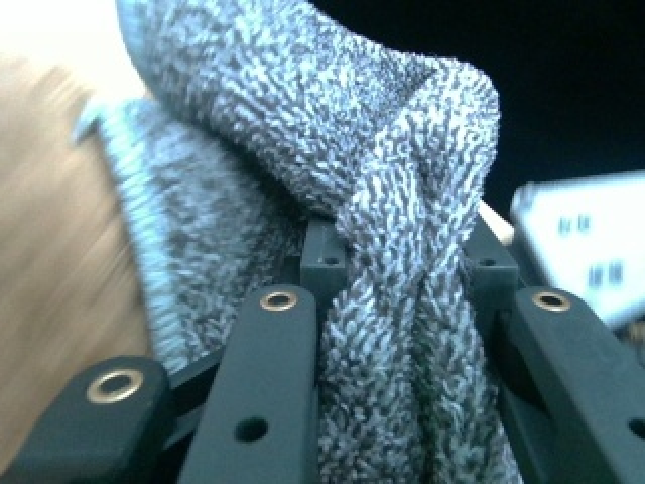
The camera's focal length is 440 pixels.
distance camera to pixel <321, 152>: 3.5 inches.
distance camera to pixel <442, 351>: 2.8 inches.
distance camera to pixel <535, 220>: 5.6 inches.
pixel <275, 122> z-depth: 3.6 inches.
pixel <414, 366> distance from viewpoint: 2.9 inches.
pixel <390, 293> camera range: 2.9 inches.
